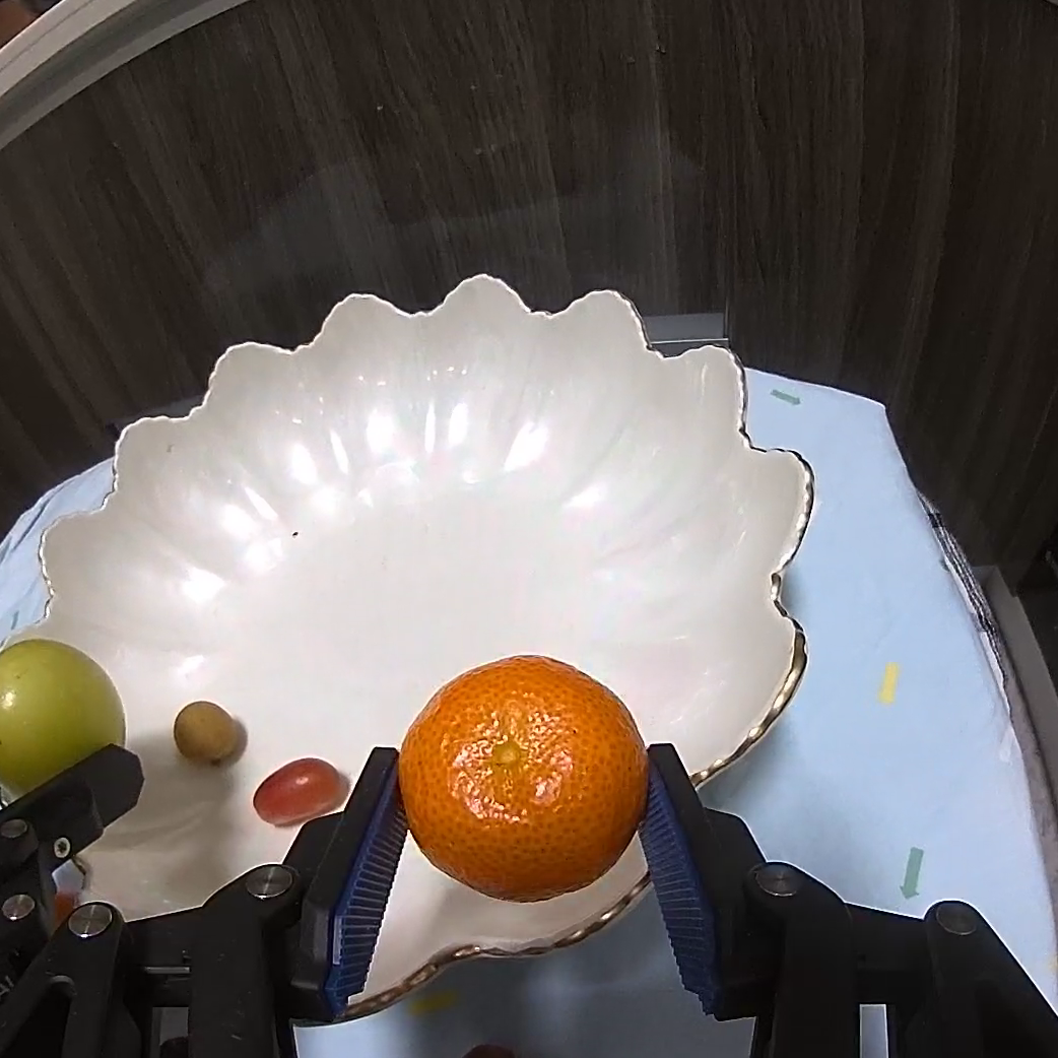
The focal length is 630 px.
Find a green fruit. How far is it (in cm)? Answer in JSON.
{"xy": [46, 707], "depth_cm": 12.3}
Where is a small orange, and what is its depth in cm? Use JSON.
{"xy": [525, 762], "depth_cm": 9.8}
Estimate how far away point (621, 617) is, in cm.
21.3
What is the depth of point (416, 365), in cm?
27.0
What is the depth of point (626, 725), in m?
0.105
